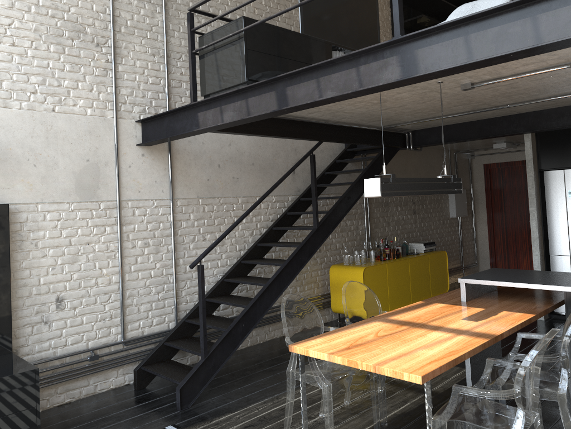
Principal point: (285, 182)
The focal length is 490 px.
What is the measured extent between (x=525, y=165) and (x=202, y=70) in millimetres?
7362

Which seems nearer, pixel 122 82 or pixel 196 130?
pixel 196 130

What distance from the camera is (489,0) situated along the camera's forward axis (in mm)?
3581

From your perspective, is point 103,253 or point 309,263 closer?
point 103,253

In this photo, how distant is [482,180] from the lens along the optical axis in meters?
9.89

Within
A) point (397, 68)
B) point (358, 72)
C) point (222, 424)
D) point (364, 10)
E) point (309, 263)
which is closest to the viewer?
point (397, 68)

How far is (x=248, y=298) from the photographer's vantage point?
16.1ft

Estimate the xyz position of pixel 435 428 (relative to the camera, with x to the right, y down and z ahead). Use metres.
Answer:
(0.76, 1.24, 2.50)

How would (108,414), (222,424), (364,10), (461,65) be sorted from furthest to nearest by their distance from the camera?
(364,10), (108,414), (222,424), (461,65)

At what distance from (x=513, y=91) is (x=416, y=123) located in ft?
4.56

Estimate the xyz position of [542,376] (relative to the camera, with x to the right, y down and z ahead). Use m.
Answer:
(1.61, 1.21, 3.10)

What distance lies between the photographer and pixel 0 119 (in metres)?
4.02

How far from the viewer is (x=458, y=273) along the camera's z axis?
30.6 ft

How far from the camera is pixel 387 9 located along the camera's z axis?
819cm

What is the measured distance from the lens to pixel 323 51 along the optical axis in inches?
176

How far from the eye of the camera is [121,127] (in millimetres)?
4749

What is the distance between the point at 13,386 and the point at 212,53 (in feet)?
9.31

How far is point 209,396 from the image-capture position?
4239 mm

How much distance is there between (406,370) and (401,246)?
182 inches

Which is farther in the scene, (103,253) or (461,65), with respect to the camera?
(103,253)

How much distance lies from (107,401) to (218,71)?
2954 millimetres

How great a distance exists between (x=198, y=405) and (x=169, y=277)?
4.51 feet

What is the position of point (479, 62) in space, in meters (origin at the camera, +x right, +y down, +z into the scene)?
(0.96, -0.59, 2.43)
